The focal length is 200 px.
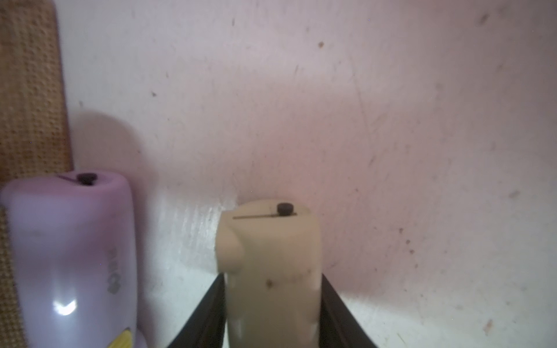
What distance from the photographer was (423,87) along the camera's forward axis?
0.236 feet

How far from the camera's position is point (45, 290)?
7.0 cm

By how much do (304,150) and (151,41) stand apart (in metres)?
0.073

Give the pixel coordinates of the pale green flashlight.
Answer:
(271, 265)

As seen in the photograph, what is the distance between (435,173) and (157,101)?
117 mm

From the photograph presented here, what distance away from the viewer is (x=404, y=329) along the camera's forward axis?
0.315 ft

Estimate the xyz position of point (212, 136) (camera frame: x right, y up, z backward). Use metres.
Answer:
(-0.025, 0.015, -0.084)

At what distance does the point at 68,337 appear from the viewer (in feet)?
0.247

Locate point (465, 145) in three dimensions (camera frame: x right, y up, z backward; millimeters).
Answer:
(75, 10, -75)

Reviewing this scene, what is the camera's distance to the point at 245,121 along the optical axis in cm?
8.1

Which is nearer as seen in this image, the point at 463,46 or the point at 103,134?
the point at 463,46

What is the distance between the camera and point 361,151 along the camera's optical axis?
0.079 meters

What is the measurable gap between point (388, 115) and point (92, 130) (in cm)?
12.7

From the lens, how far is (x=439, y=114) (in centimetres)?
7.3

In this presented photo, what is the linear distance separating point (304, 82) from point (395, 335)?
0.121 metres

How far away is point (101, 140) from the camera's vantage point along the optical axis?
89 millimetres

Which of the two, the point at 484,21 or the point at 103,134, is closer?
the point at 484,21
